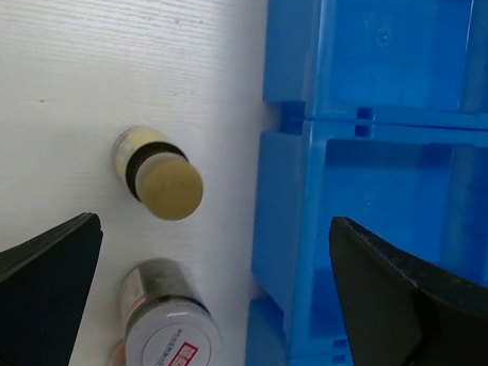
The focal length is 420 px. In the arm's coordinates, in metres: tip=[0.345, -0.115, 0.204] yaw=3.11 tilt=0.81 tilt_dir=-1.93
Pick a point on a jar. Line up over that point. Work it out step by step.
Jar: at (173, 338)
Going straight down, the gripper lands at: (186, 204)
Gap right in the image ≈ 0.004 m
Gap up in the image ≈ -0.096 m
Image right, in the arm's axes = (cos(yaw), sin(yaw)) = (cos(3.11), sin(3.11)) = (-1.000, 0.032)
Image up, in the arm's axes = (-sin(yaw), cos(yaw)) = (-0.032, -1.000)
Move = gap right × image right + gap up × image up = 0.004 × (-1.000, 0.032) + (-0.096) × (-0.032, -1.000) = (-0.001, 0.096) m
New position = tip + move = (0.345, -0.115) + (-0.001, 0.096) = (0.344, -0.019) m
Length of the move = √((-0.001)² + 0.096²) = 0.096 m
Lined up before the move (within 0.02 m)? 0.096 ≥ 0.02, so no
